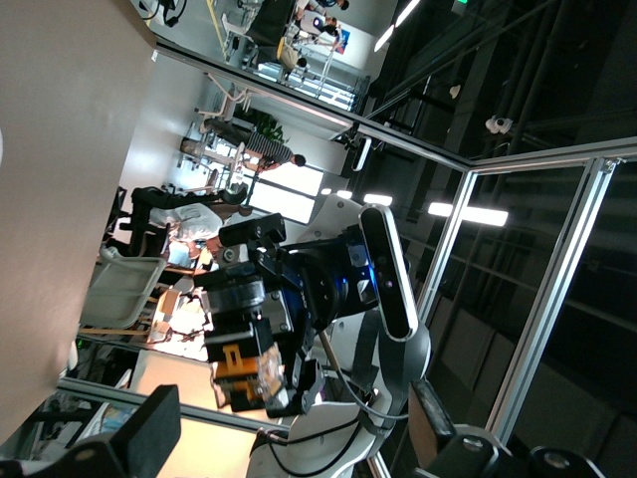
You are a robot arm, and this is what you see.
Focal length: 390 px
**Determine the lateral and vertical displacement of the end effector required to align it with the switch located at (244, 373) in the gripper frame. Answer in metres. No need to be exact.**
0.04 m to the left, 0.02 m down.

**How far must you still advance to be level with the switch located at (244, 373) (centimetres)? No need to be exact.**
About 6 cm.

